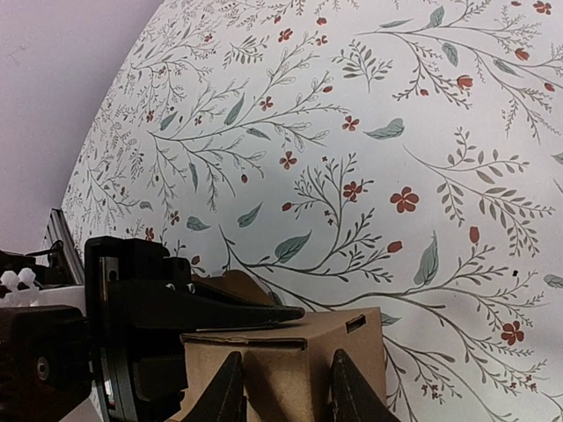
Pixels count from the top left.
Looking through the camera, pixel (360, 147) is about 198 mm away.
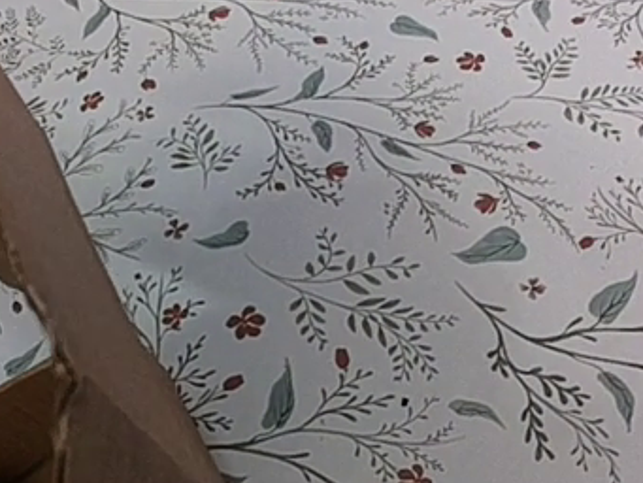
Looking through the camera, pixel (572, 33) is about 368 mm away.
